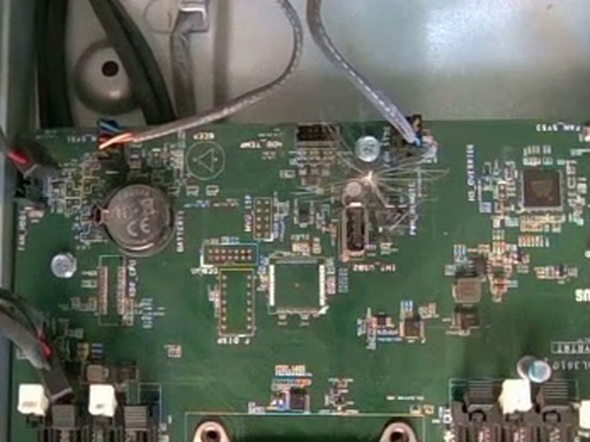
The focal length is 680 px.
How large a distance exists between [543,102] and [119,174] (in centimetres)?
13.9

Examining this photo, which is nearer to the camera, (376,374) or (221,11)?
(376,374)

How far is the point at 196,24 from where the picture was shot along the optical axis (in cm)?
23.7

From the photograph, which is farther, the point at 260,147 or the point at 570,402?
the point at 260,147

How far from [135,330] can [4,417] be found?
0.05 m

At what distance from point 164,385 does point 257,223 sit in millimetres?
57

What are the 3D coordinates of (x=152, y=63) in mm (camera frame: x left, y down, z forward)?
(48, -53, 231)

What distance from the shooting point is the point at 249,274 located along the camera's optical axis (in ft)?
0.68

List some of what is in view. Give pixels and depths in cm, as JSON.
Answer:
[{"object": "green motherboard", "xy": [373, 351], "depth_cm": 20.3}]

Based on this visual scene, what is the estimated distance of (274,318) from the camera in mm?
205

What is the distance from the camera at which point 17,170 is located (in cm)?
20.3

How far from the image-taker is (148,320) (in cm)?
20.4

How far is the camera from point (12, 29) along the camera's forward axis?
0.706ft

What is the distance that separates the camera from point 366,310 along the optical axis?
20.6 centimetres

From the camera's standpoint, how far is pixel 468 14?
0.781 ft

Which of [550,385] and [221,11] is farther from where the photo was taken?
[221,11]

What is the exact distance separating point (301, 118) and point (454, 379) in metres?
0.10

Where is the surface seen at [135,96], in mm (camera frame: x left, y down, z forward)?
(54, -42, 229)
